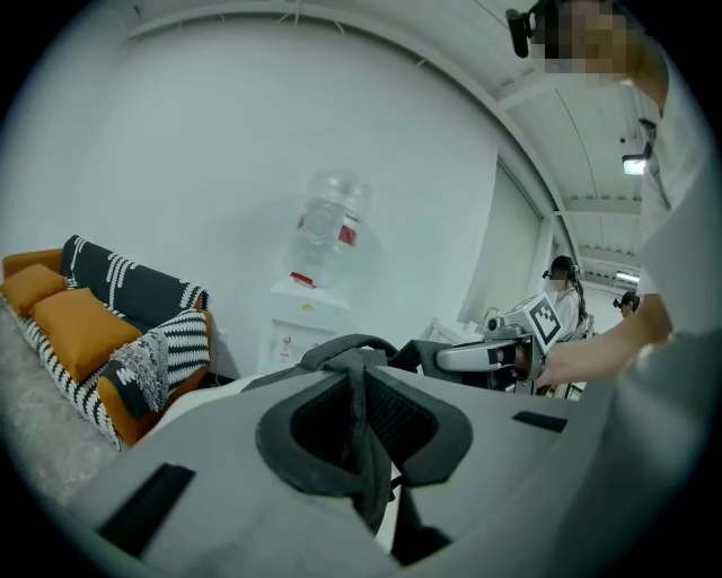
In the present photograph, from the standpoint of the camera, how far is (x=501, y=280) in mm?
1629

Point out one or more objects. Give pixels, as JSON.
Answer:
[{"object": "grey strap", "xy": [364, 452]}]

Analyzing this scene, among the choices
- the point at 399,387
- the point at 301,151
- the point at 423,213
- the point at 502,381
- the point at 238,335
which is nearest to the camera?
the point at 399,387

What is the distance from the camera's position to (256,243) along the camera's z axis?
765 millimetres

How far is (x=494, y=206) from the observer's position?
1.386 meters

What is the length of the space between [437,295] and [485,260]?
837mm

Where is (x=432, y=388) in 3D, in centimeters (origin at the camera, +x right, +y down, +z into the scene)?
(3.6, 5.1, 7.4)

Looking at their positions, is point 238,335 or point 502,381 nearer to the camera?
point 502,381

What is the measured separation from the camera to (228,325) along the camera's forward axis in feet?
2.613

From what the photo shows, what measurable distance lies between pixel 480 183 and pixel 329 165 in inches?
46.23

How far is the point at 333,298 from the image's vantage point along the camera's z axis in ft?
2.132

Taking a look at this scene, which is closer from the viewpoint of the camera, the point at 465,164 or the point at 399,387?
the point at 399,387

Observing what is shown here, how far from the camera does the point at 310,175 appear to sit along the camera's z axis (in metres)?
0.767

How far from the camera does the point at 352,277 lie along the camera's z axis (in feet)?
3.070

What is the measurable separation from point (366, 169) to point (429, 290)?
85.0cm

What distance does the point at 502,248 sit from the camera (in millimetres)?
1537

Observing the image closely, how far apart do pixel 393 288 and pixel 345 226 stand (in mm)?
547

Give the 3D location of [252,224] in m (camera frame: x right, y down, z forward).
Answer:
(-0.541, -0.319, 0.740)
